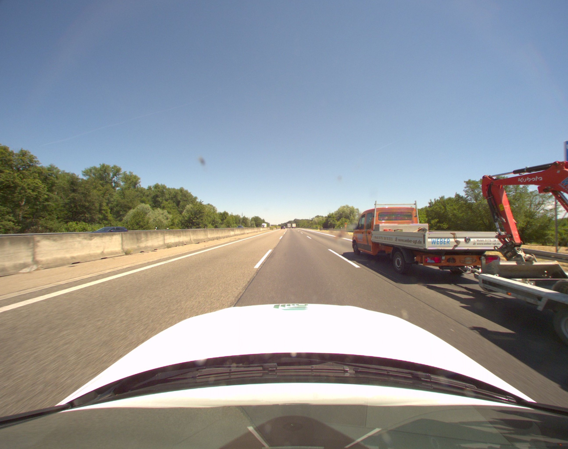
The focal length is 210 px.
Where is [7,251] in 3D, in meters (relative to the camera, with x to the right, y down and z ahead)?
(-8.59, 0.86, 6.50)

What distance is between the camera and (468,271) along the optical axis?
438 centimetres

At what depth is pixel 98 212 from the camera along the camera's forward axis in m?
75.5

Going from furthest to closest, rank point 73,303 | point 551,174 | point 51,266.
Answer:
point 51,266 > point 73,303 > point 551,174

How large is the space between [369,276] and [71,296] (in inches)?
288

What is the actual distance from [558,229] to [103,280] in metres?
10.1

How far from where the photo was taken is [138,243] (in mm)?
11853

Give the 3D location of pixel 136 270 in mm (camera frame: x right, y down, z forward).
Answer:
(-5180, 1606, 7275)

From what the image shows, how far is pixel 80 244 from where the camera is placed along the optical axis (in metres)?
8.73

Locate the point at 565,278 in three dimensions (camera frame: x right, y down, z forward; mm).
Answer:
(3970, 789, 3045)

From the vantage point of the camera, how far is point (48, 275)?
6.51 m

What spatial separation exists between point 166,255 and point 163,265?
127 inches

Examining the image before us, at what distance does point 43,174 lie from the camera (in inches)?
1982

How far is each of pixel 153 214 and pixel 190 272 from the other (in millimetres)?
73121

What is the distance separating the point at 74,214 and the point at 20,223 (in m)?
17.9

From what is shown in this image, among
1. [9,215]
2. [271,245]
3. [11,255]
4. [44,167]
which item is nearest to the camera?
[11,255]

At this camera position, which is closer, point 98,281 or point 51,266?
point 98,281

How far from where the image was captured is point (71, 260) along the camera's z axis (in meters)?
8.23

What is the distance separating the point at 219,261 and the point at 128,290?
4021mm

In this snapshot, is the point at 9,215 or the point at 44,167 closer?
the point at 9,215

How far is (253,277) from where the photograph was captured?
6.25 metres

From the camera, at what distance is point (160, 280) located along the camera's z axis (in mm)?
5953

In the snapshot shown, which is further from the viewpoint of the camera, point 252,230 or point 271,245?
point 252,230
